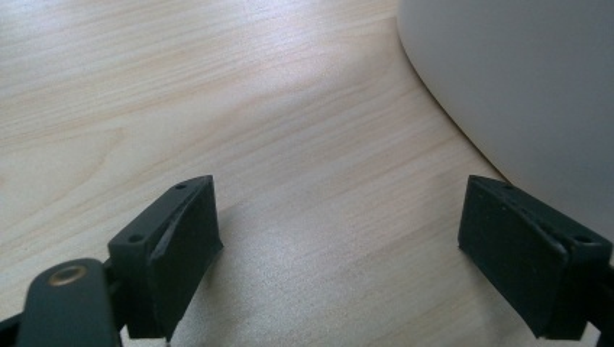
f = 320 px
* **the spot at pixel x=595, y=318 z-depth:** 0.064 metres
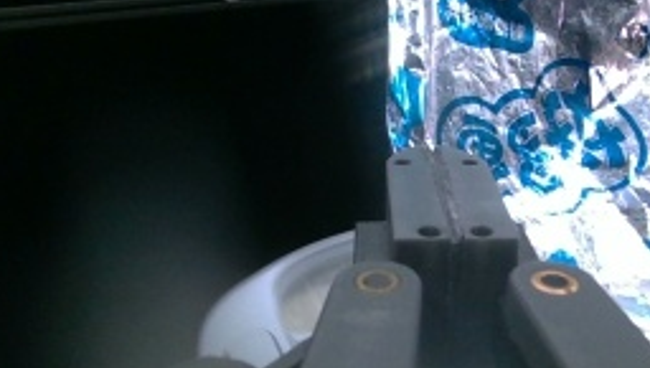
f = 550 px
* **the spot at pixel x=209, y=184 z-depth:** 1.355 metres
